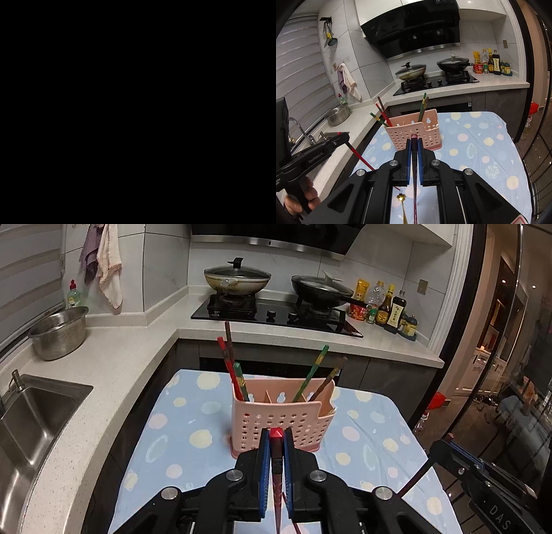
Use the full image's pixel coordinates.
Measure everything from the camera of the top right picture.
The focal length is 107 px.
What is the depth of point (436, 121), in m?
0.391
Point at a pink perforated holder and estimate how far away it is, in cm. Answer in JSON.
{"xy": [431, 136], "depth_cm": 36.7}
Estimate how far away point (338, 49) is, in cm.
65.3
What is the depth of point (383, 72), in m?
1.105
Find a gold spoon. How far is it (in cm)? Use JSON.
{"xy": [401, 197], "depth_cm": 24.9}
